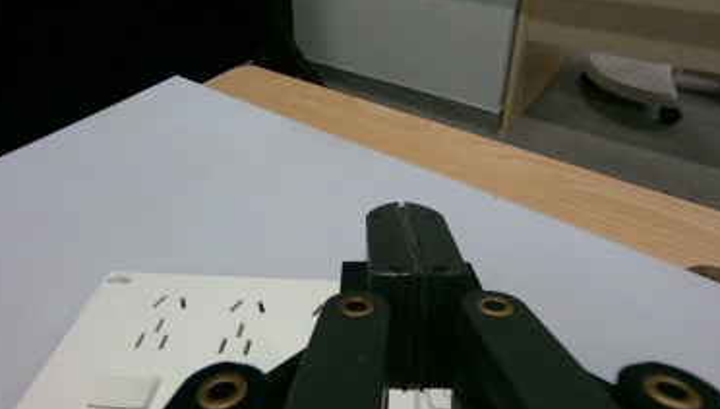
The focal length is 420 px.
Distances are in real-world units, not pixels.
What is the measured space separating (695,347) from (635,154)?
51.44 inches

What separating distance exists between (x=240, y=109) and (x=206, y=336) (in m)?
0.279

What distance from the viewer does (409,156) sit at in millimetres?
386

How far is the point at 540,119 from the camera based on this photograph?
58.50 inches

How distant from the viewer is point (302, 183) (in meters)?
0.334

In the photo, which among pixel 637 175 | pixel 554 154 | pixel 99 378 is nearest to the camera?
pixel 99 378

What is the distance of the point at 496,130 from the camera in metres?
1.435

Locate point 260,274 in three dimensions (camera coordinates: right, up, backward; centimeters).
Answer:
(-6.3, -4.4, -26.8)

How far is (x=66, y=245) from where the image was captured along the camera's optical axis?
30.3 centimetres

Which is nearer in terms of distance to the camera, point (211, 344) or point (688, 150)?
point (211, 344)

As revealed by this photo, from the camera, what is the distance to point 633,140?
4.436 ft

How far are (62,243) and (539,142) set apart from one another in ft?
4.482

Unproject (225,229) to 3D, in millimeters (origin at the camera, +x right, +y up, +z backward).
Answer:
(-96, -18, -302)

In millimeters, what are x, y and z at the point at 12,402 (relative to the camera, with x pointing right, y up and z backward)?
(-180, -102, -217)

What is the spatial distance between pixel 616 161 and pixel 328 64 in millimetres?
1103

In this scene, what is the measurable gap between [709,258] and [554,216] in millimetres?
99

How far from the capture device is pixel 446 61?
1.405 m

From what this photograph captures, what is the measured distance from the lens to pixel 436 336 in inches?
3.04

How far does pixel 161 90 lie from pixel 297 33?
1.347 m

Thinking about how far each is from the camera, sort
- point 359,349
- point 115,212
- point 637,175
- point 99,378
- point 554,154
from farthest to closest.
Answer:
1. point 554,154
2. point 637,175
3. point 115,212
4. point 99,378
5. point 359,349

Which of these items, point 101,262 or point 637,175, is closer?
point 101,262

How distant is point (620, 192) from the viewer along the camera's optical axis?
1.076 ft

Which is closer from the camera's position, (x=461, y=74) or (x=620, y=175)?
(x=620, y=175)
